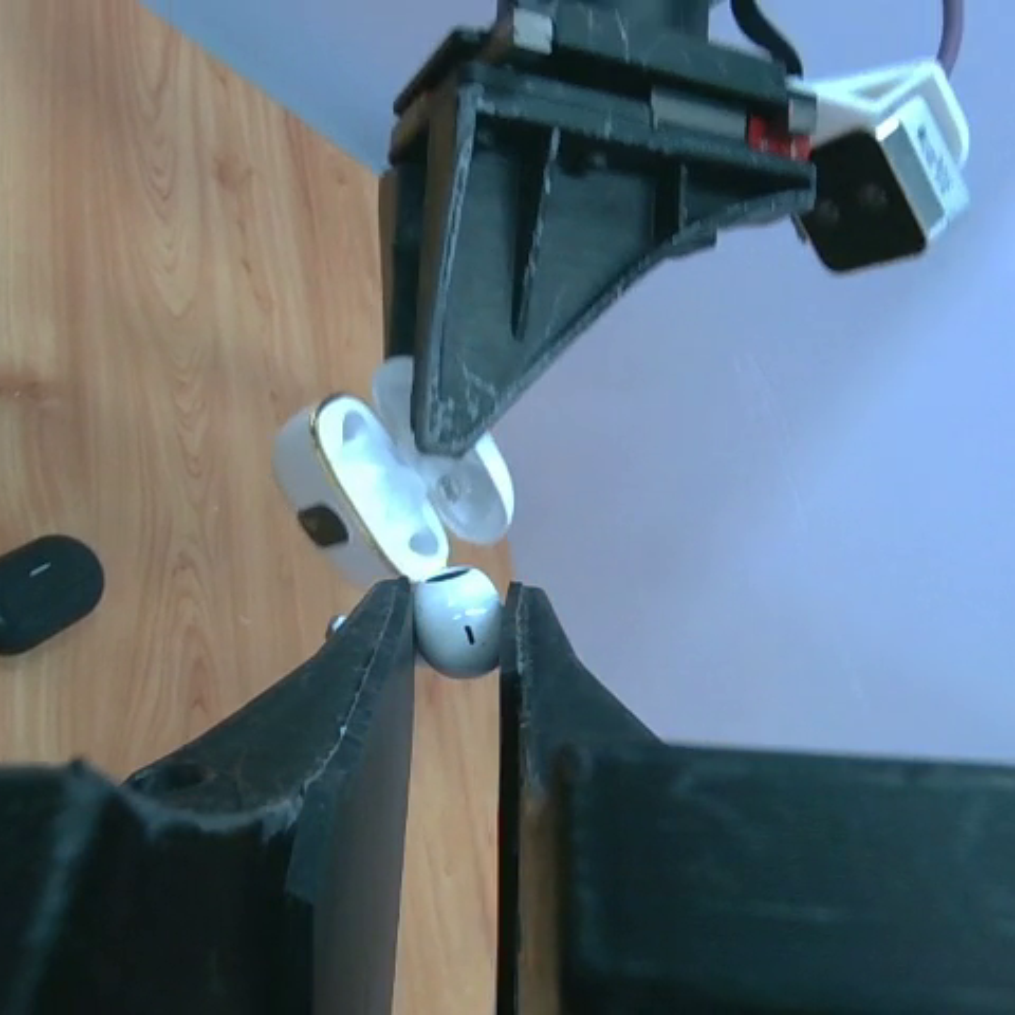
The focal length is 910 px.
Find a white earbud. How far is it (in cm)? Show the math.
Position in the image: (457, 622)
Endpoints: (457, 567), (457, 677)
Apparent span = 677 - 567 = 110 px
Physical span: about 1.7 cm
Depth = focal length * physical span / apparent span = 910 * 1.7 / 110 = 14.1 cm
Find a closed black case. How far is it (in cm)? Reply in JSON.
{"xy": [30, 593], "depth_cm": 36.9}
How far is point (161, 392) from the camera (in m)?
0.499
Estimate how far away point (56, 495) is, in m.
0.423
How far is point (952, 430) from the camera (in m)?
0.586
